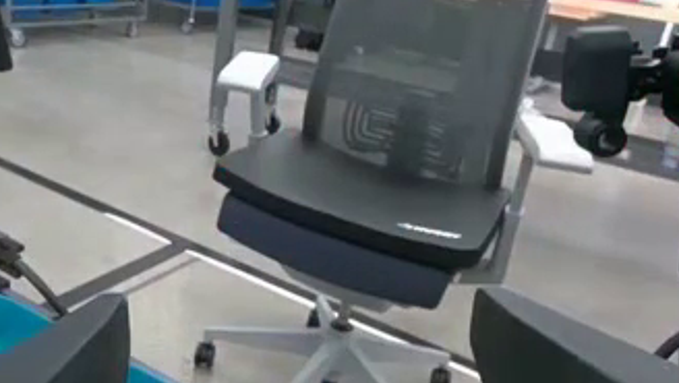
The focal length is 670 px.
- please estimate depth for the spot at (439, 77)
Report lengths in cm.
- Around 123.1 centimeters
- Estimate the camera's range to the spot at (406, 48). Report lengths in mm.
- Around 1245 millimeters
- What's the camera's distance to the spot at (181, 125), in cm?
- Around 349.7 centimeters
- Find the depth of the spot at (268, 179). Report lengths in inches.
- Around 43.0 inches
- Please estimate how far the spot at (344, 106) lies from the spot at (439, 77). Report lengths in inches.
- Around 7.2 inches
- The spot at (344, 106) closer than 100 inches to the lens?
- Yes
